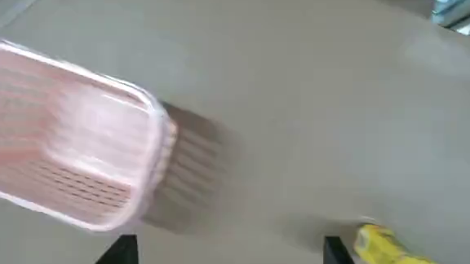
Operator: As viewed from the wrist camera, by how much is the drink seen at (395, 260) above or below the gripper's line?
Robot: down: 13.8 centimeters
Operator: Which way to the drink seen at (395, 260) from the tool tip, left or right?
Robot: right
Operator: What's the remaining forward stroke to the drink seen at (395, 260)?
Robot: 23.7 centimeters
